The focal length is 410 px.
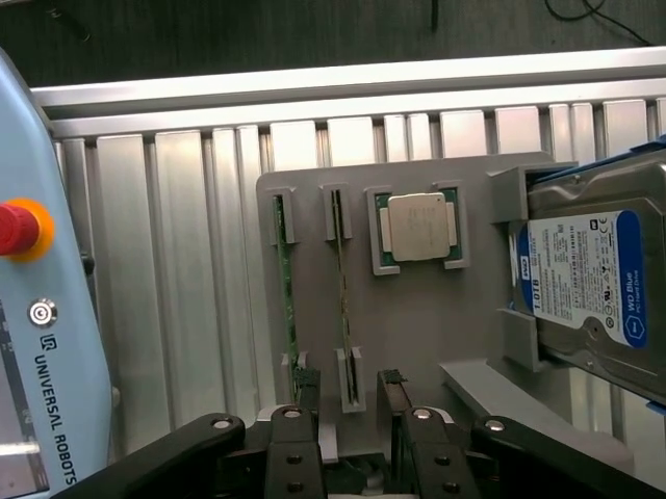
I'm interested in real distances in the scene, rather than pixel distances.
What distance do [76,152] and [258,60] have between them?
0.964 metres

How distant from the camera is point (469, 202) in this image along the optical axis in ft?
0.929

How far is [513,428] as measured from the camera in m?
0.099

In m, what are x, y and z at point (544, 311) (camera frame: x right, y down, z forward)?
(0.126, 0.034, 0.241)

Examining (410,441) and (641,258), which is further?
(641,258)

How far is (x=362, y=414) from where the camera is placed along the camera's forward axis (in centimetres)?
28.1

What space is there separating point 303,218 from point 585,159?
208 millimetres

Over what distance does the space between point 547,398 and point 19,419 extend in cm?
34.5

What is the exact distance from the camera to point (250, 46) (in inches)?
44.15

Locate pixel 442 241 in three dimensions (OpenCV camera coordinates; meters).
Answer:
(0.072, -0.008, 0.268)

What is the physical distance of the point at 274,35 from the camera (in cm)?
112.5

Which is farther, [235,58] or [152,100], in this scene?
[235,58]

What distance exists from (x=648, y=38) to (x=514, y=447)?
5.147 feet

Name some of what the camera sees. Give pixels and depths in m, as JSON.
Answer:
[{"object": "grey tray", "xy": [416, 334], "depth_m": 0.283}]

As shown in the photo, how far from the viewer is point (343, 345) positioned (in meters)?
0.280

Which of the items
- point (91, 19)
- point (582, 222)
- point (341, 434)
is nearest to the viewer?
point (582, 222)

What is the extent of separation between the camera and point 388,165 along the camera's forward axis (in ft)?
0.923

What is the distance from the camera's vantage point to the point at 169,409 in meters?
0.283
